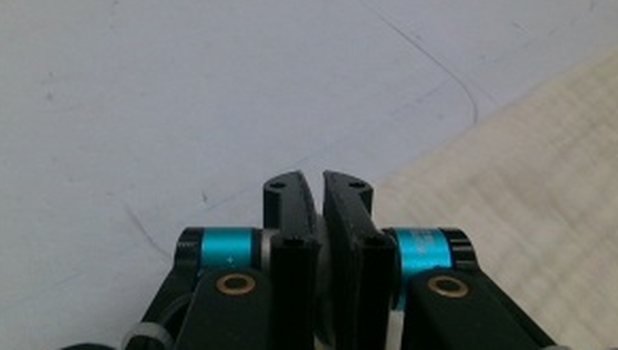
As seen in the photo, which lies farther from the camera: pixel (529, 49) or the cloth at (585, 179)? Comparing how far pixel (529, 49) and the cloth at (585, 179) are from the camera, the farther is pixel (529, 49).
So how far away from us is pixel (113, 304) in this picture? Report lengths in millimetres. From the viewpoint of this photo, pixel (113, 304) is 120 millimetres away.
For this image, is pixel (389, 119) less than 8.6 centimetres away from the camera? nope
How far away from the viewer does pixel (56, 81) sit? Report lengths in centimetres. The camera is separated from pixel (56, 81) by 16.6 centimetres.
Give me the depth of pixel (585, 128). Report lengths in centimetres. The z-distance from the camera to pixel (585, 128) is 20.0 centimetres.
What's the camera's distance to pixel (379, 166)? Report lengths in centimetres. The depth of pixel (379, 166) is 16.7 centimetres.
